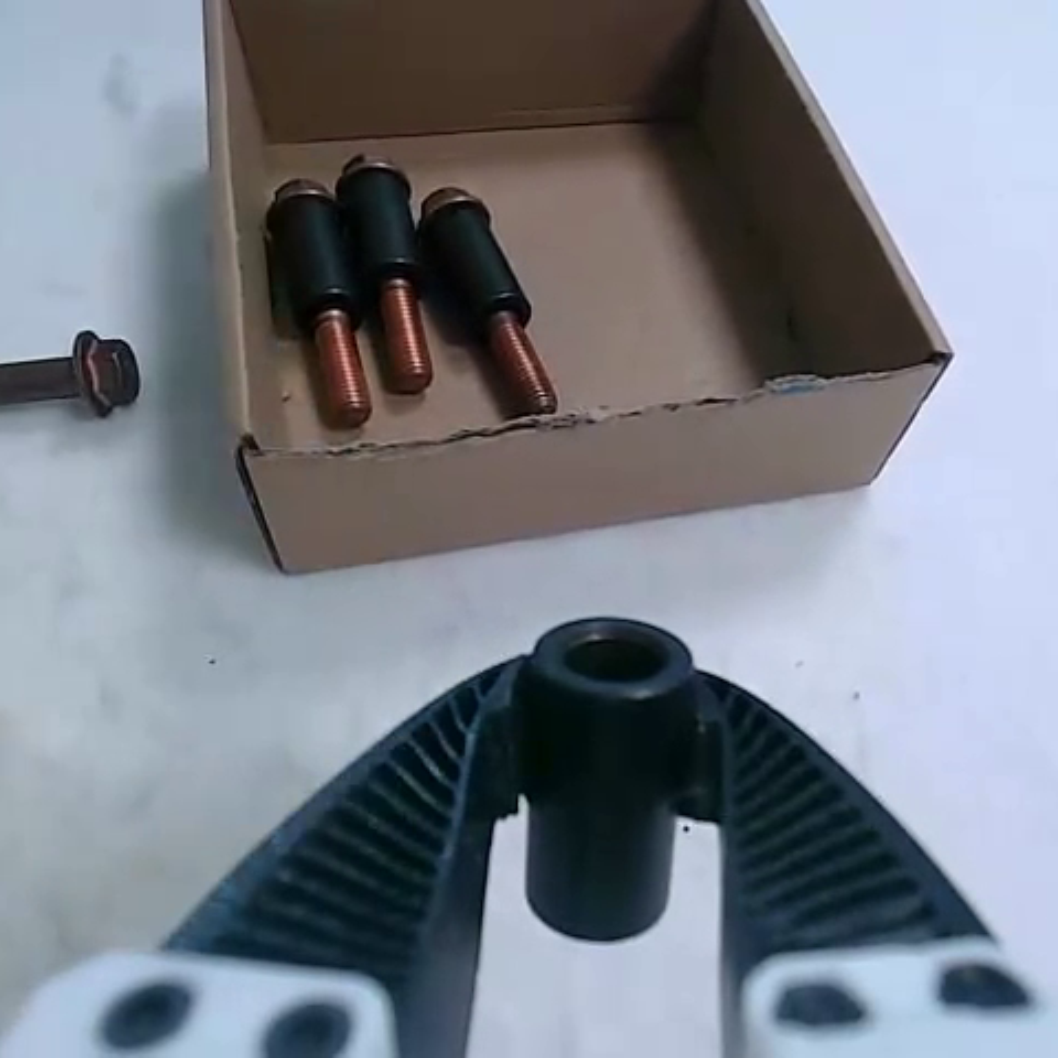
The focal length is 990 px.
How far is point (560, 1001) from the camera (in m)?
0.186
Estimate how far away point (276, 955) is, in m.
0.080
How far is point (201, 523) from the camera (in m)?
0.230
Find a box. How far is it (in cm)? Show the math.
Location: (583, 472)
Edges: (219, 289), (889, 236)
Size in pixels = √((889 - 219)² + (289 - 236)²) = 672 px
Real size ≈ 15.0 cm
Distance = focal length × real size / size in pixels = 990 × 15.0 / 672 = 22.1 cm
